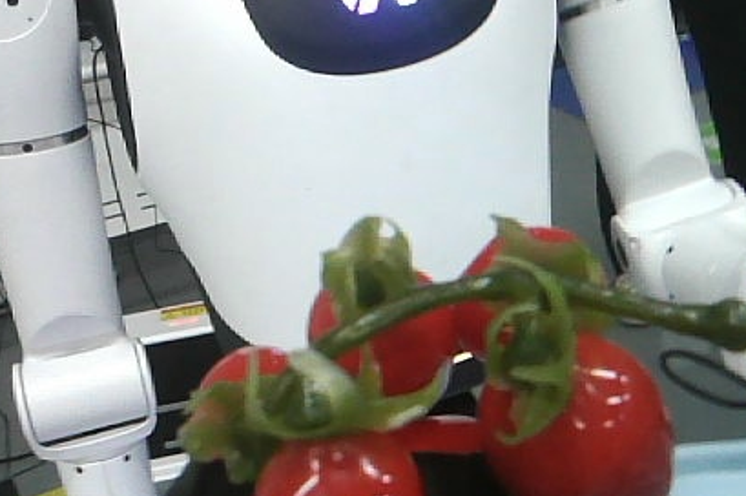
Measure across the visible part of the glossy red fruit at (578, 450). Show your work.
Physical size: about 2.0 cm
Endpoints: (507, 489), (662, 404)
Size in pixels = sqrt((662 - 507)^2 + (489 - 404)^2) = 177 px
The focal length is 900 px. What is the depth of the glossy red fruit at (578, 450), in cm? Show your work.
Depth = focal length * physical size / size in pixels = 900 * 2.0 / 177 = 10.2 cm
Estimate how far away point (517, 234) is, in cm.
10.8
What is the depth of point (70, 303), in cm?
65.6
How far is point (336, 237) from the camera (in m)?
0.585
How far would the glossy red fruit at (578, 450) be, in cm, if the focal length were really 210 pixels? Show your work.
Depth = focal length * physical size / size in pixels = 210 * 2.0 / 177 = 2.4 cm
